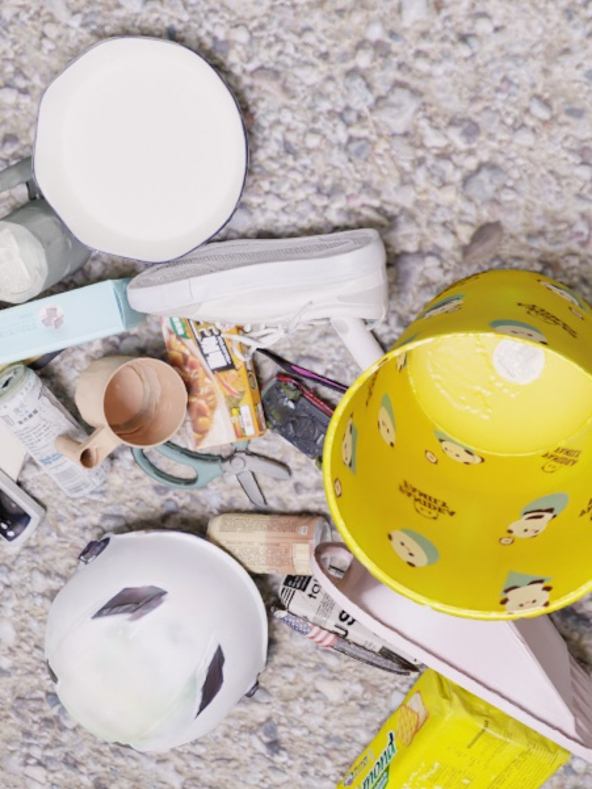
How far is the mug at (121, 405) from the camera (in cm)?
115.0
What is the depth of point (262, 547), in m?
1.172
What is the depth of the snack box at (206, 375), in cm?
114.9
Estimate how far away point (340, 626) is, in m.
1.174
